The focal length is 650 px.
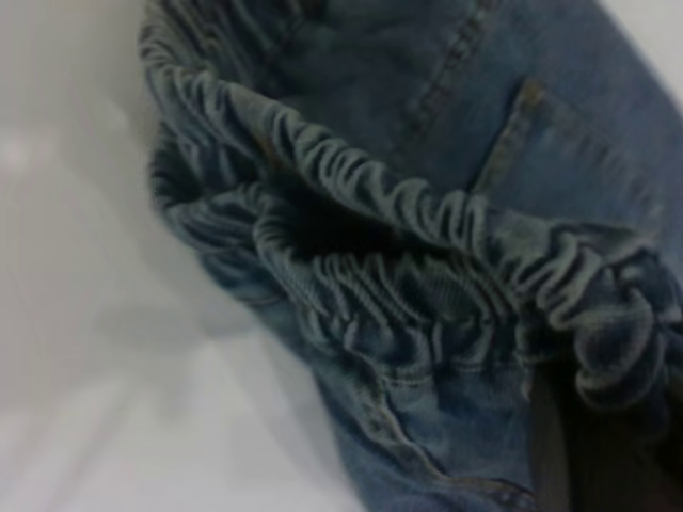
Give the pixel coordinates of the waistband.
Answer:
[427,310]

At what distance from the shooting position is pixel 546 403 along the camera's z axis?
116 millimetres

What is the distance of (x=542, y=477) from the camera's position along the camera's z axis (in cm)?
11.7

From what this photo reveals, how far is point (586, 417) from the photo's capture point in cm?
10.5

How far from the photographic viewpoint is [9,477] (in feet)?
0.654

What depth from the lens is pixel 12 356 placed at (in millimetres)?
195

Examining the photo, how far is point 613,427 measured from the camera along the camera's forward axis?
103 millimetres

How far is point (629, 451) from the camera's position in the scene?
9.7cm
